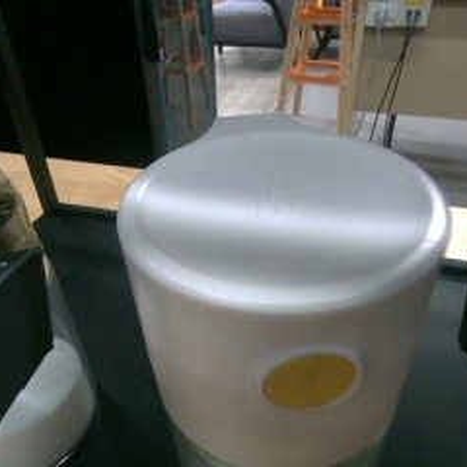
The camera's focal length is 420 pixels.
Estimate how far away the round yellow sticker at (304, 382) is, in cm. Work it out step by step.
Real size ≈ 1.4 cm
Edges: (265, 382), (353, 382)
Apparent size = 353 - 265 = 88 px
Distance from the camera = focal length * real size / apparent size = 420 * 1.4 / 88 = 6.7 cm
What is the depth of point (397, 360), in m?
0.07
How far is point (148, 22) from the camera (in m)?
1.22
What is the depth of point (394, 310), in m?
0.06
